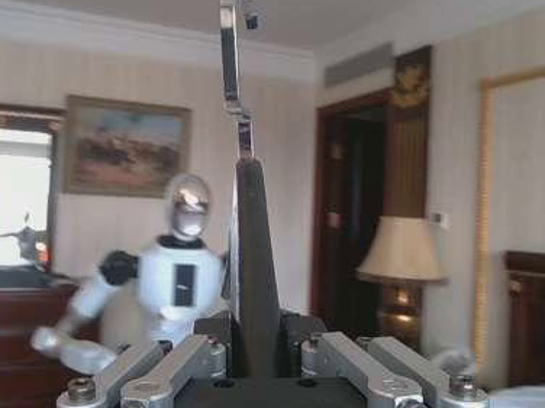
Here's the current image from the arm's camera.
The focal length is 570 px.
1. Which of these two is further from the camera: the spot at pixel column 179, row 77, the spot at pixel column 510, row 139?
the spot at pixel column 179, row 77
2. The spot at pixel column 197, row 64 vs the spot at pixel column 471, row 314: is the first one nearer the camera?
nope
3. At what distance from the camera does the spot at pixel column 444, row 158 appear (metres)?
around 3.06 m
4. How far does the camera sit from the spot at pixel column 173, row 103 (metres)?
around 3.75 m
5. What's the depth of the spot at pixel column 2, row 369 in this frame (metres)?
around 2.83 m
6. What's the distance between the spot at pixel column 2, row 369 and the spot at pixel column 179, row 77 (metres)?
around 2.08 m
